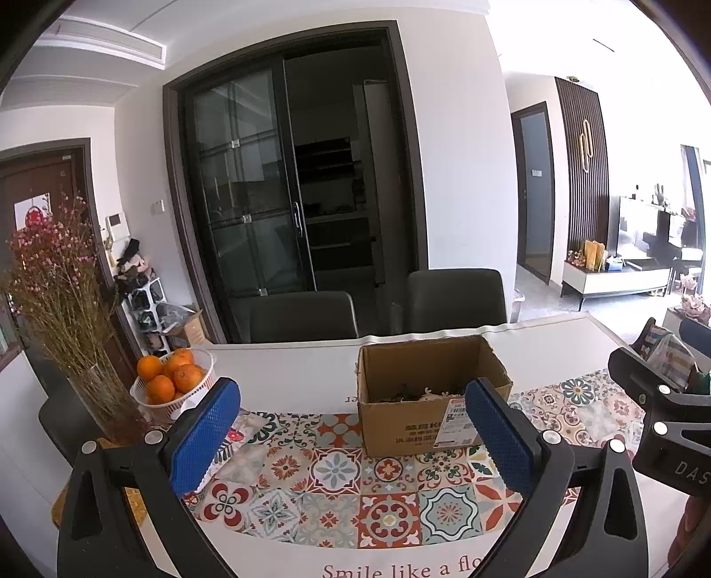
Relative to the camera, point x=428, y=158 sits at a depth of 1.3 m.
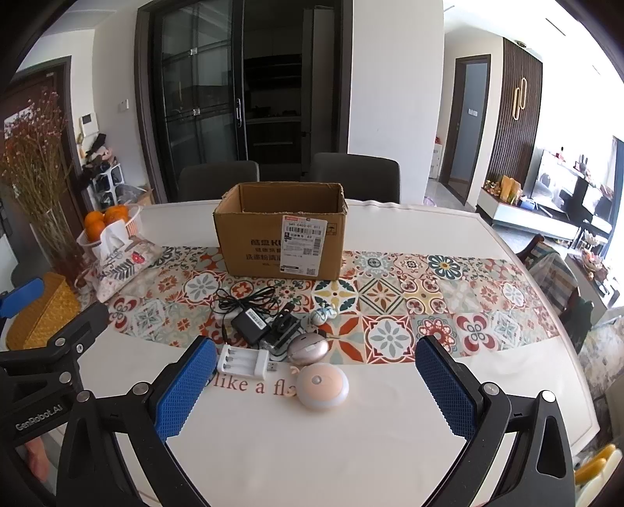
Relative to the camera, the white battery charger at x=244, y=362 sits at a depth of 0.3 m.
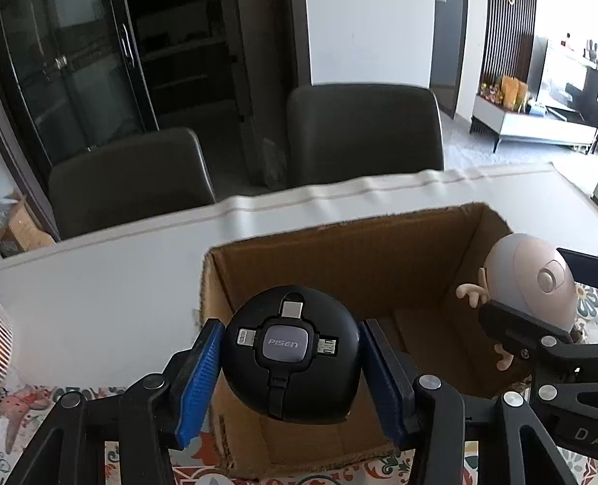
Relative to the camera, point x=230, y=68 sits at a depth of 1.3 m.
